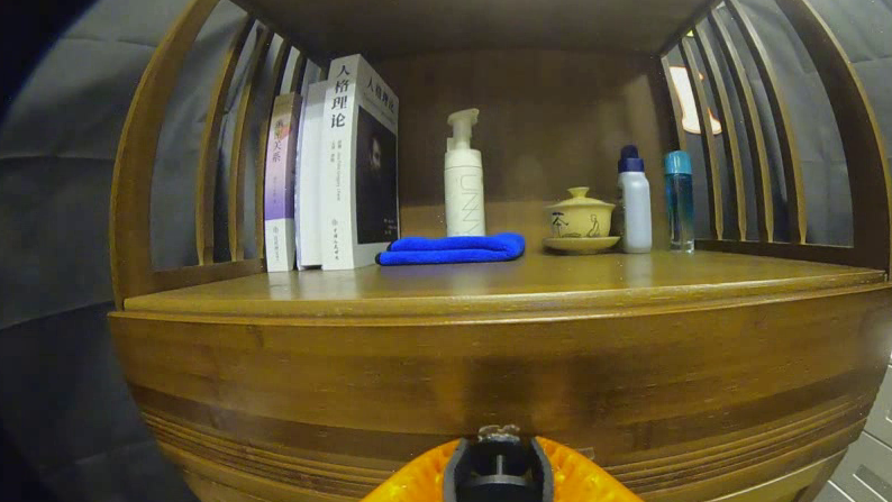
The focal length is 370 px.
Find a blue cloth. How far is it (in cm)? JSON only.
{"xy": [461, 248], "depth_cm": 35.0}
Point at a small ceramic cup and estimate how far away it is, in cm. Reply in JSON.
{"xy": [581, 215], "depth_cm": 36.7}
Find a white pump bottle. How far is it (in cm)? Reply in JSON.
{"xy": [461, 158], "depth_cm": 37.2}
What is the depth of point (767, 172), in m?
0.265
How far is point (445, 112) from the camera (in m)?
0.461
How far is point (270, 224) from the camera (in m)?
0.337
